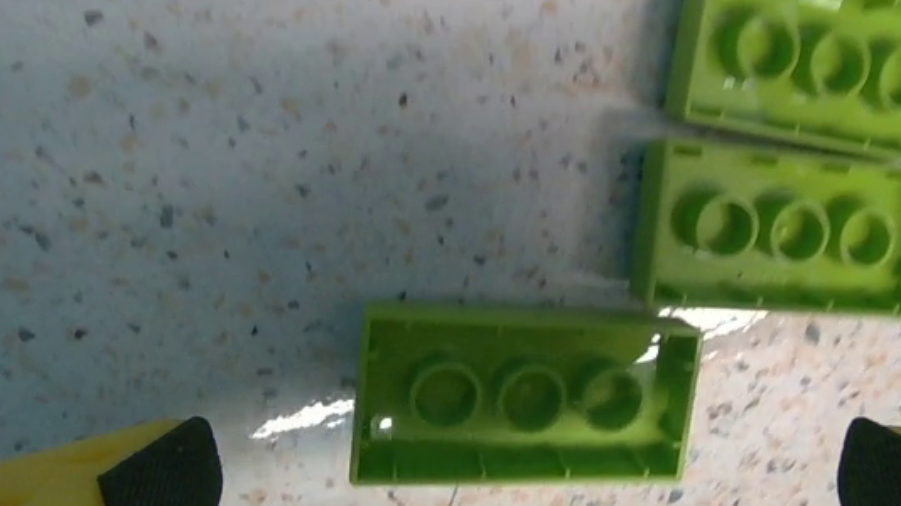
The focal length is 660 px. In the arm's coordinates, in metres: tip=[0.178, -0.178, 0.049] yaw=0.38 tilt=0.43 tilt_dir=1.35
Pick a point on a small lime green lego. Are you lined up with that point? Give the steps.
Small lime green lego: at (474, 393)
Where the gripper would land: (493, 389)
Gap right in the picture ≈ -0.004 m
Gap up in the picture ≈ -0.001 m
Picture right, in the arm's axes = (cos(yaw), sin(yaw)) = (cos(0.38), sin(0.38)) = (0.929, 0.371)
Picture up, in the arm's axes = (-sin(yaw), cos(yaw)) = (-0.371, 0.929)
Move = gap right * picture right + gap up * picture up = -0.004 * (0.929, 0.371) + (-0.001) * (-0.371, 0.929) = (-0.003, -0.002) m
Target = tip + move = (0.178, -0.178) + (-0.003, -0.002) = (0.175, -0.180) m
Distance to move = sqrt((-0.003)^2 + (-0.002)^2) = 0.004 m
Lined up (within 0.02 m)? 0.004 < 0.02, so yes
